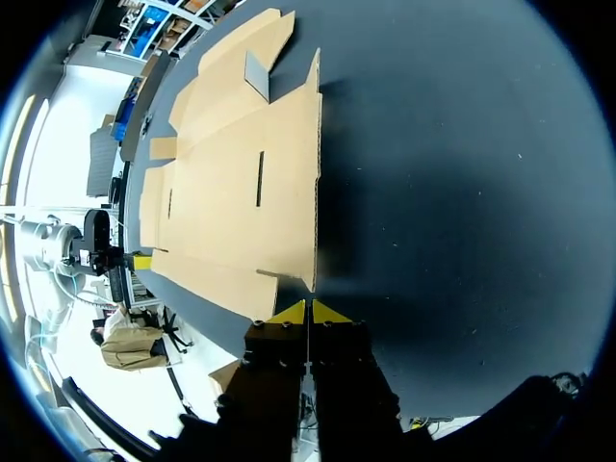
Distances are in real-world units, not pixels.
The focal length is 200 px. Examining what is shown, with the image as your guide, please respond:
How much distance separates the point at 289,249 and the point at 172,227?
208mm

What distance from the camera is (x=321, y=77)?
4.85 inches

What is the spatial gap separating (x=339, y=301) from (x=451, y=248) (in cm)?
7.1

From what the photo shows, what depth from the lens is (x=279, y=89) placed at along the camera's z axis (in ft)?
0.472

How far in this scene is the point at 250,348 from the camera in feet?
0.223

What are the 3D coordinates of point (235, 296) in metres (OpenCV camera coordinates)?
(-0.060, 0.052, 0.149)

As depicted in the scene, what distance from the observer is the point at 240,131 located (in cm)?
16.6

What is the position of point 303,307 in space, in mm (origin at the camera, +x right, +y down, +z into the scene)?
(-4, 39, 100)

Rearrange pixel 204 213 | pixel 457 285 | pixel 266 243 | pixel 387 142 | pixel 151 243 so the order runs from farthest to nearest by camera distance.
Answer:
pixel 151 243 > pixel 204 213 > pixel 266 243 > pixel 387 142 > pixel 457 285

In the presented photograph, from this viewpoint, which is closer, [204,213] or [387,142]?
[387,142]

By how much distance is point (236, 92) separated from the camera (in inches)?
6.89

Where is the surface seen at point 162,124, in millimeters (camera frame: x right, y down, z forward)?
(-345, -249, 328)

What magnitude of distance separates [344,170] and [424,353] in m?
0.118

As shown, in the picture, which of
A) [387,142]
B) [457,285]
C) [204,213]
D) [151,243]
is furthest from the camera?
[151,243]

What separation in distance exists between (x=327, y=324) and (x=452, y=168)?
99 millimetres

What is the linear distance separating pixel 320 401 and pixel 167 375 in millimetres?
4086

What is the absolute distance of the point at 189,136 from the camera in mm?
225

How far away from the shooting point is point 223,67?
0.660ft

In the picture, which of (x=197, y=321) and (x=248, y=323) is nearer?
(x=248, y=323)

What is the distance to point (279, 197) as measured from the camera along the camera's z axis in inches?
5.44

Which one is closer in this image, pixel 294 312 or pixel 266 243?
pixel 294 312

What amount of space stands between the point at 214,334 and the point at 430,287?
21.4 cm

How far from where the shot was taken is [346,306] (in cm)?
11.3
